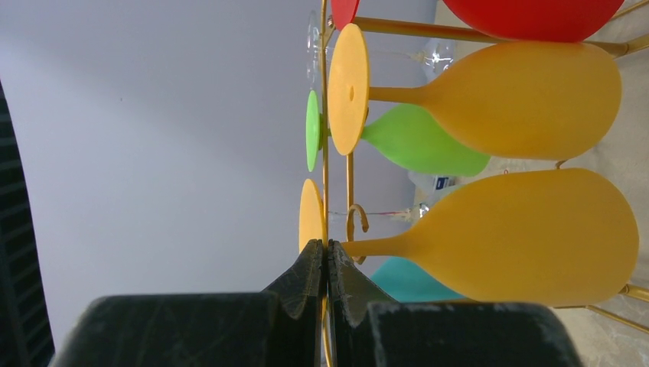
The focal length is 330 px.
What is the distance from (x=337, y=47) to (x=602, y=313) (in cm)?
42.5

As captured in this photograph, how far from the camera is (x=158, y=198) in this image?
792mm

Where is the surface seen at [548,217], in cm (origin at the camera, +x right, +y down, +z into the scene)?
(10.8, 1.5, 16.3)

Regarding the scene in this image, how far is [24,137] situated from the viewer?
2.338 ft

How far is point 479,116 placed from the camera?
0.207 m

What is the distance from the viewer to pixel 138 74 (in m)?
0.714

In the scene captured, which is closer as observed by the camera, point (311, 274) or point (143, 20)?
point (311, 274)

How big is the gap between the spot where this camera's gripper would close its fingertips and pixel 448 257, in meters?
0.064

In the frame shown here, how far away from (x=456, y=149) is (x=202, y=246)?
28.44 inches

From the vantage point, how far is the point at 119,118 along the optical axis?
0.732 m

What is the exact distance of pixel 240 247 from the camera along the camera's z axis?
0.860 meters

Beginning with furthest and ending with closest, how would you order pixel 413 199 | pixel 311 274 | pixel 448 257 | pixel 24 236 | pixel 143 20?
pixel 24 236 > pixel 413 199 > pixel 143 20 > pixel 448 257 > pixel 311 274

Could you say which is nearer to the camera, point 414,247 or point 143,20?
point 414,247

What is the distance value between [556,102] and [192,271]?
864 millimetres

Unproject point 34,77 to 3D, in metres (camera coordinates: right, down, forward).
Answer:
(-0.618, -0.231, 0.687)

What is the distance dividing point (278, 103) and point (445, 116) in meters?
0.614

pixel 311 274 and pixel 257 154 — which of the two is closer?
pixel 311 274

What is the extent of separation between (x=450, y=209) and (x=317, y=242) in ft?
0.267

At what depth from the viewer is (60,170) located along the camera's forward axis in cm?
74.1

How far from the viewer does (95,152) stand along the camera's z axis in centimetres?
74.3

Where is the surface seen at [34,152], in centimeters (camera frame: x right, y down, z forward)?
(-65.4, -7.9, 72.3)

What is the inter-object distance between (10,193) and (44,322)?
3.307ft

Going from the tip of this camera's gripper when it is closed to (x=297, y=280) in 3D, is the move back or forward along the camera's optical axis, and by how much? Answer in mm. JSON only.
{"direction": "back", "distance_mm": 56}

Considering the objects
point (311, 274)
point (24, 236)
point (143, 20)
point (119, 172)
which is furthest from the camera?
point (24, 236)

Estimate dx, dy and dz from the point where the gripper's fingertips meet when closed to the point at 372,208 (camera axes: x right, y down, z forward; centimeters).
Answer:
(11.2, 2.7, 73.5)

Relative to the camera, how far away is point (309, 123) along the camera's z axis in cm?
32.5

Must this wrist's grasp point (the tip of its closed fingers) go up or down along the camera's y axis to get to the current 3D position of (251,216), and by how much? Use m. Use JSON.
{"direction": "down", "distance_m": 0.046}
